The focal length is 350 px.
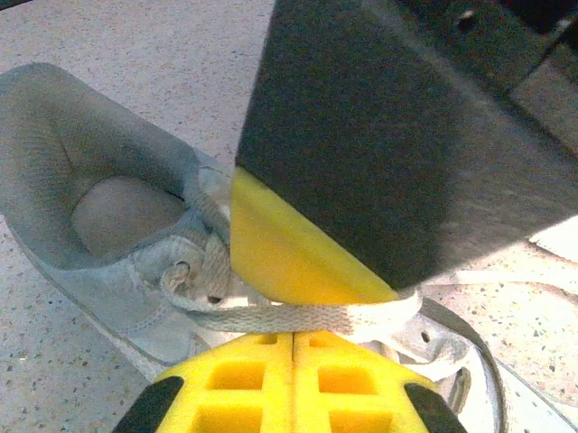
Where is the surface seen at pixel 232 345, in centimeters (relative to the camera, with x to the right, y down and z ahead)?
(-1.2, 2.9, 7.7)

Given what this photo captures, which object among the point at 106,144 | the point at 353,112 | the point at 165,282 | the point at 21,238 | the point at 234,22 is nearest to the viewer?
the point at 353,112

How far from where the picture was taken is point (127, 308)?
0.111 meters

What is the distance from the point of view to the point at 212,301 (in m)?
0.106

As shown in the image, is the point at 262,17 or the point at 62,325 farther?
the point at 262,17

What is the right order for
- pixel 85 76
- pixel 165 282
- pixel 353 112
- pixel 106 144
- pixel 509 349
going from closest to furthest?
pixel 353 112, pixel 165 282, pixel 106 144, pixel 509 349, pixel 85 76

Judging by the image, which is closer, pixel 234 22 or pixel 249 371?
pixel 249 371

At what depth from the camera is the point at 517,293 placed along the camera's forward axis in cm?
20.5

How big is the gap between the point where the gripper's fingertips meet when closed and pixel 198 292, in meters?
0.032

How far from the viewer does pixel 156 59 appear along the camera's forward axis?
343 millimetres

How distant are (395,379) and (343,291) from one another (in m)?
0.019

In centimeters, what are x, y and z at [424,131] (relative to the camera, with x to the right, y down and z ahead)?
(1.8, -1.1, 4.6)

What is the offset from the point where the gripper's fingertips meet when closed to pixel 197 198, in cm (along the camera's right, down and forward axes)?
(-2.9, -4.0, 1.4)

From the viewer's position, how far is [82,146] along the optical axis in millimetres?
158

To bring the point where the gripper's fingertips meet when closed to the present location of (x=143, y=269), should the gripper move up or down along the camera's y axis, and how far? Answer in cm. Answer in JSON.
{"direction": "up", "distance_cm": 1.8}

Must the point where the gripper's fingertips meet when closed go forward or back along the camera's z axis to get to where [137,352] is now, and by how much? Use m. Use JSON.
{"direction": "forward", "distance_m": 0.032}

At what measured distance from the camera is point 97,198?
0.187 m

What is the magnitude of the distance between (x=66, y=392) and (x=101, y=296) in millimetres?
102

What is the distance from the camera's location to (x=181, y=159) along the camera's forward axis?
0.446ft

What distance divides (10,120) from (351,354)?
0.500 ft

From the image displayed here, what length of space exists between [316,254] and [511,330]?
186 millimetres

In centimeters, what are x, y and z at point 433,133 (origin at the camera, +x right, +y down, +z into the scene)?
(1.9, -1.1, 4.6)

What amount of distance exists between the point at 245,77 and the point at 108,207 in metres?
0.193

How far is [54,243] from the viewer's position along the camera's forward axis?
0.415 ft

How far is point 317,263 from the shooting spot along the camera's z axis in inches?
2.43

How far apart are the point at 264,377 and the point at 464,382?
0.081 meters

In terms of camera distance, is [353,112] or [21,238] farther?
[21,238]
